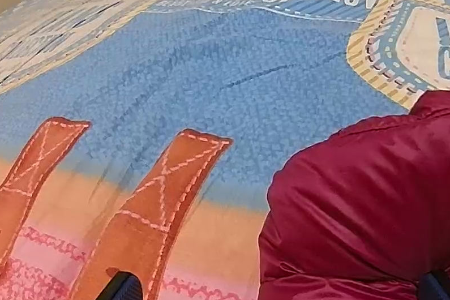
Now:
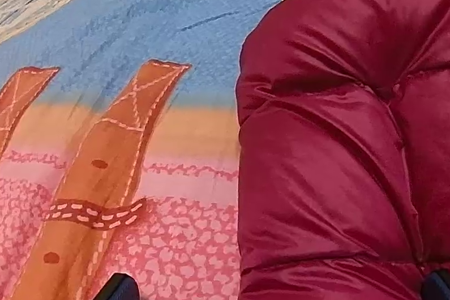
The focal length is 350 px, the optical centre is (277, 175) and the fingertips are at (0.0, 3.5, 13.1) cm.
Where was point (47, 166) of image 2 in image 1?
[64, 255]
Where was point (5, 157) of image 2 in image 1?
[23, 233]
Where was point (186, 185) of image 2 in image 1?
out of view
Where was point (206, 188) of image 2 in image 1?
out of view
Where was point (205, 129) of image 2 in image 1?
[236, 240]
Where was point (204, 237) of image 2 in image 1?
out of view
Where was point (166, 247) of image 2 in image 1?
out of view
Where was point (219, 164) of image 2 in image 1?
[247, 292]
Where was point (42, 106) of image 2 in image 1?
[67, 173]
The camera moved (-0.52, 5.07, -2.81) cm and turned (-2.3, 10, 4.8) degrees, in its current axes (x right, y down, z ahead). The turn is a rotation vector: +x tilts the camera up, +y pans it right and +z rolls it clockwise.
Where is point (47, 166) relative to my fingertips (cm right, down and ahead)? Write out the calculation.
In image 1: (64, 255)
Lens distortion: too large to triangulate
Estimated depth ≈ 15.8 cm
Right of the camera ≈ -12.3 cm
Down from the camera ≈ -0.5 cm
Offset = (right, down, depth) − fingertips = (-12.3, -0.5, 15.8) − (0.0, 3.5, 13.1) = (-12.3, -4.0, 2.7) cm
Between the fingers? no
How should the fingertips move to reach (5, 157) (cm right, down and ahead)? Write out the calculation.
In image 1: (23, 233)
Lens distortion: too large to triangulate
Estimated depth ≈ 16.0 cm
Right of the camera ≈ -16.1 cm
Down from the camera ≈ -1.1 cm
Offset = (right, down, depth) − fingertips = (-16.1, -1.1, 16.0) − (0.0, 3.5, 13.1) = (-16.1, -4.6, 2.9) cm
Between the fingers? no
